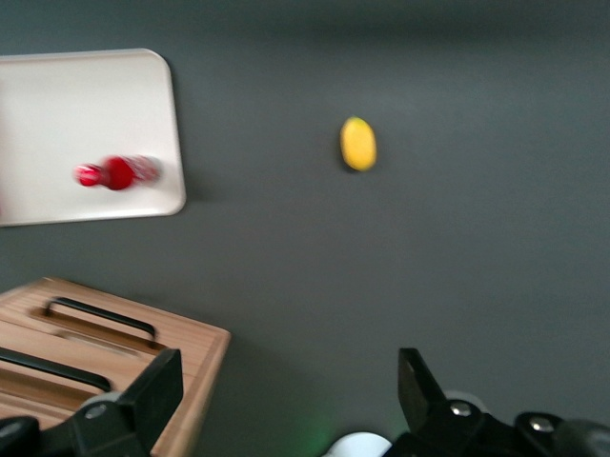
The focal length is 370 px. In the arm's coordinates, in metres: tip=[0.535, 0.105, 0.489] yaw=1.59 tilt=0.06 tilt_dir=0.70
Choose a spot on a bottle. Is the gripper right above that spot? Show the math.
Bottle: at (119, 171)
Spot straight below the gripper: (294, 211)
Error right in the image ≈ -0.226 m
Error up in the image ≈ 0.075 m
Image right, in the arm's axes = (cos(yaw), sin(yaw)) = (cos(1.59), sin(1.59)) = (-0.019, 1.000)
Image up, in the arm's axes = (-sin(yaw), cos(yaw)) = (-1.000, -0.019)
Move = error right * image right + error up * image up = -0.226 * (-0.019, 1.000) + 0.075 * (-1.000, -0.019) = (-0.071, -0.227) m
Goal = tip + move = (0.535, 0.105) + (-0.071, -0.227) = (0.464, -0.122) m
Distance to move = sqrt((-0.071)^2 + (-0.227)^2) = 0.238 m
Lined up (within 0.02 m)? 0.238 >= 0.02, so no
